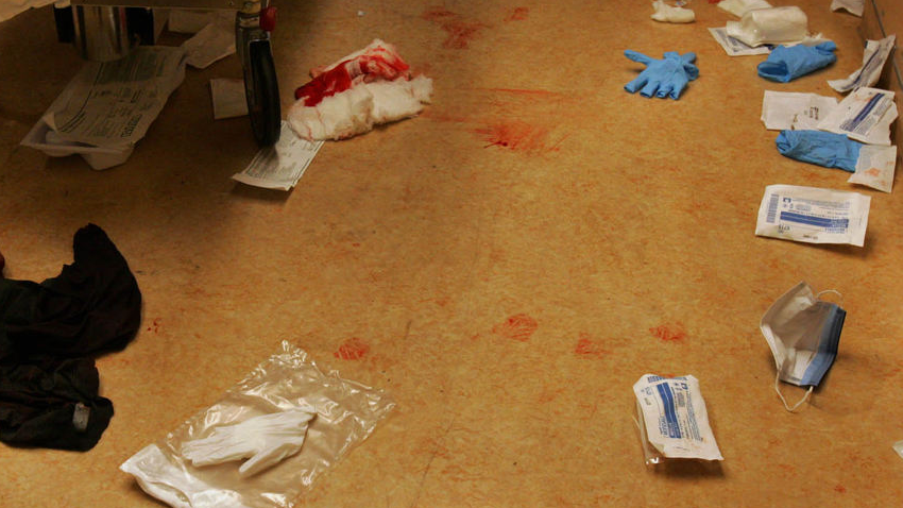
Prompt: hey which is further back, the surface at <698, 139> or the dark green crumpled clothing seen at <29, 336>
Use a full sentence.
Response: In terms of distance to the camera, between the surface at <698, 139> and the dark green crumpled clothing seen at <29, 336> the larger belongs to the surface at <698, 139>.

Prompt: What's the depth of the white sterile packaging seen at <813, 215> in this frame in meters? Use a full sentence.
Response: Relative to the camera, the white sterile packaging seen at <813, 215> sits at a depth of 2.47 m.

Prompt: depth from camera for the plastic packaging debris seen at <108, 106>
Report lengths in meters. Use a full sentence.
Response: The plastic packaging debris seen at <108, 106> has a depth from the camera of 2.77 m.

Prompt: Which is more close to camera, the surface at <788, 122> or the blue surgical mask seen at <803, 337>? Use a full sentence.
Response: Of the surface at <788, 122> and the blue surgical mask seen at <803, 337>, the one in front from the camera's view is the blue surgical mask seen at <803, 337>.

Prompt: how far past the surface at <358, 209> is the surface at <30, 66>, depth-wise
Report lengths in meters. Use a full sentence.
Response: The surface at <30, 66> is more remote from the camera than the surface at <358, 209> by 0.40 m.

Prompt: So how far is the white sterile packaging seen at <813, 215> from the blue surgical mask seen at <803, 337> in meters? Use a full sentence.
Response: The direct distance between the white sterile packaging seen at <813, 215> and the blue surgical mask seen at <803, 337> works out to 0.30 m.

